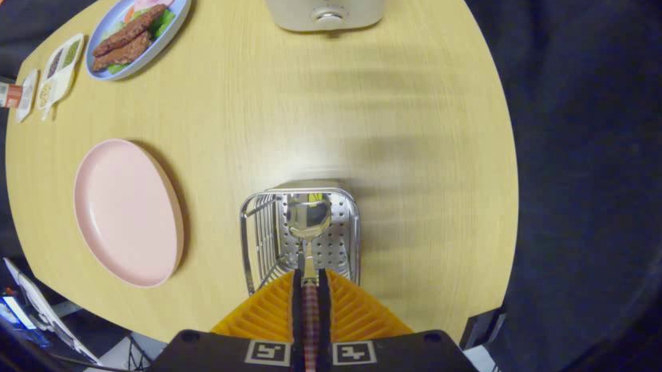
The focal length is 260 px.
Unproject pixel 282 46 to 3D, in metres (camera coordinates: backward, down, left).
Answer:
(-0.244, -0.177, 0.054)

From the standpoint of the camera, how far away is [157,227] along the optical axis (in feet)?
0.849

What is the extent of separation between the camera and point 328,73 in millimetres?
247

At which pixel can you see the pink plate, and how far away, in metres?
(128,211), 0.258 metres

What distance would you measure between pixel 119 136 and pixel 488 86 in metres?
0.482

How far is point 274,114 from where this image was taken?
251 millimetres

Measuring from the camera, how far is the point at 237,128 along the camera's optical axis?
0.829 ft

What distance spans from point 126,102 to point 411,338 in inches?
15.73

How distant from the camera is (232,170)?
0.256m

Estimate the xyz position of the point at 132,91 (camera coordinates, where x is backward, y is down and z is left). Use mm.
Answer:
(-247, -139, 269)

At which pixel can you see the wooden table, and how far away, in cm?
(321, 109), 25.0 cm

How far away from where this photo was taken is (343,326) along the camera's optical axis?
0.293ft

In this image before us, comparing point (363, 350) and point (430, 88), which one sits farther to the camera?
point (430, 88)

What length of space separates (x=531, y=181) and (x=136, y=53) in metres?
0.528

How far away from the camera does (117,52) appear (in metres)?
0.205

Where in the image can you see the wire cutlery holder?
[261,237]

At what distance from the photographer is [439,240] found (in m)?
0.258

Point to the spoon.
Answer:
[308, 219]

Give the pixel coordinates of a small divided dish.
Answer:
[62, 69]

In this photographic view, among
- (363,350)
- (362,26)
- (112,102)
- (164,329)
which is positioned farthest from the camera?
(164,329)

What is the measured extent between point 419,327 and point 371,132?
0.283 m
